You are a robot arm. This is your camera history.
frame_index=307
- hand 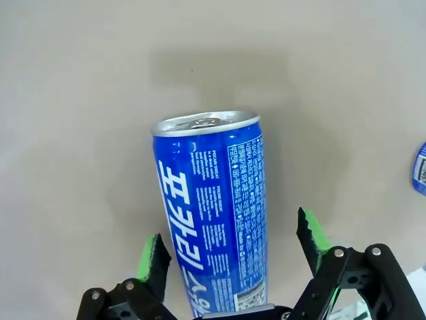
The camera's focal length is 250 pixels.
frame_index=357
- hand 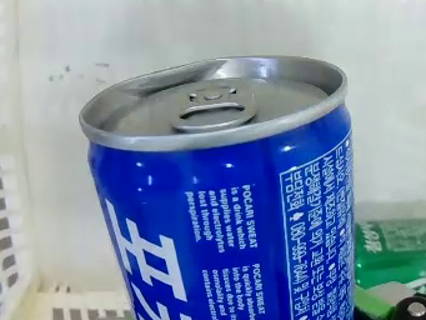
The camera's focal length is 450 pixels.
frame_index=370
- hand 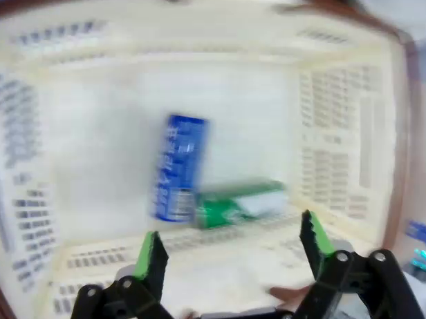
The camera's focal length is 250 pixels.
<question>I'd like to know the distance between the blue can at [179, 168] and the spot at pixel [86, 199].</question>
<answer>14.1cm</answer>
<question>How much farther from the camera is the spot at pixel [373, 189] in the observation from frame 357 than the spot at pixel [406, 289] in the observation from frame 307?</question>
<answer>20.4cm</answer>
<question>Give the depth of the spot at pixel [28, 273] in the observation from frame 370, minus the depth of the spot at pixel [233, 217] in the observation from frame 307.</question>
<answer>7.1cm</answer>
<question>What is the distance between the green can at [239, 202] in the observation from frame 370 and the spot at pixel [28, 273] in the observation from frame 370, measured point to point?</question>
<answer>26.4cm</answer>
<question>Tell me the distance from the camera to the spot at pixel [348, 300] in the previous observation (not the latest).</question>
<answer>10.0cm</answer>
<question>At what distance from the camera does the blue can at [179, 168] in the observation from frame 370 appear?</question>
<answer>28.9cm</answer>
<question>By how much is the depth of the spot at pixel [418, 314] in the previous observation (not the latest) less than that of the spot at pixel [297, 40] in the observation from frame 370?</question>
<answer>13.2cm</answer>
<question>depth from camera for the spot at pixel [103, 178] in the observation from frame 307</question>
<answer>14.3cm</answer>
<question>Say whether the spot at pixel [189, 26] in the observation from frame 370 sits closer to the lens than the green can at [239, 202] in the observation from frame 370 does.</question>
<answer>yep</answer>
